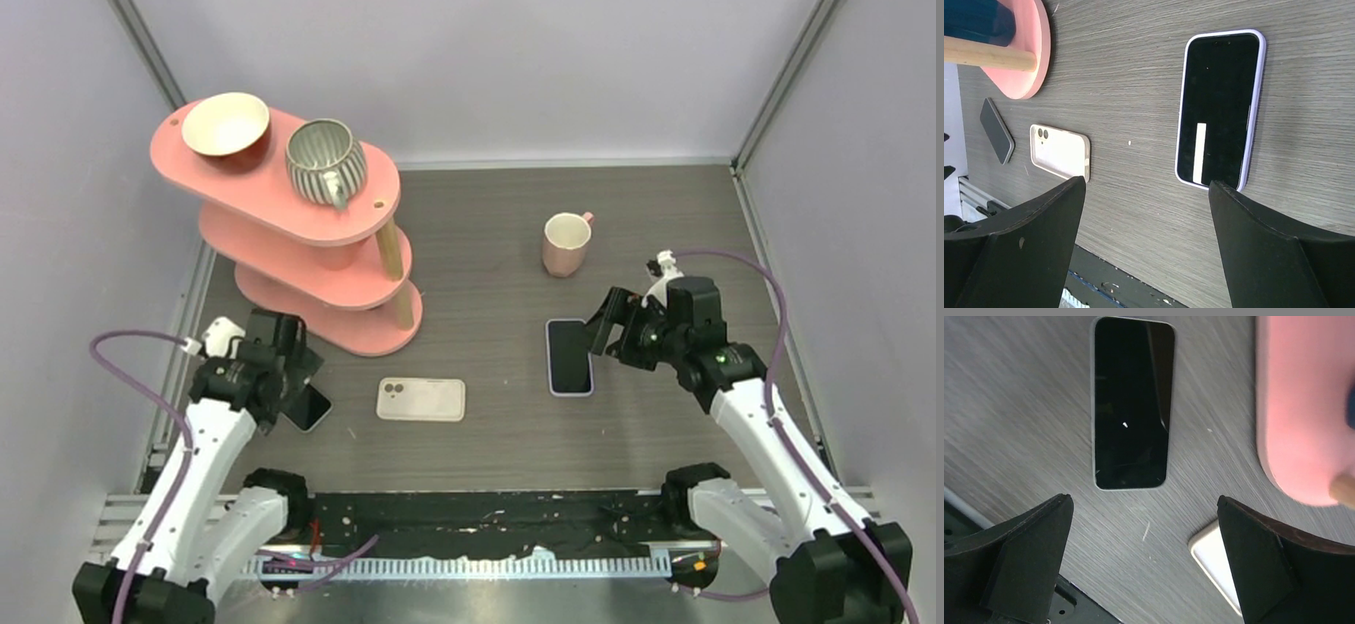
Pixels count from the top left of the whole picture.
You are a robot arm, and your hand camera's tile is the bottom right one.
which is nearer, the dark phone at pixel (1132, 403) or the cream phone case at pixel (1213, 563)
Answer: Should be the dark phone.
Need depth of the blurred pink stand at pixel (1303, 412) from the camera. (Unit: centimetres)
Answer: Its depth is about 23.1cm.
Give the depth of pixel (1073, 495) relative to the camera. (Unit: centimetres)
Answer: 24.3cm from the camera.
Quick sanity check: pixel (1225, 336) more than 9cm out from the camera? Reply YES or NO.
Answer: YES
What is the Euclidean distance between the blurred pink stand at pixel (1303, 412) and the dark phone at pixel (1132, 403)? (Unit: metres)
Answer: ~0.158m
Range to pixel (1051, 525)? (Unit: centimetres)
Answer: Pixel (1051, 525) sits about 11.6cm away.
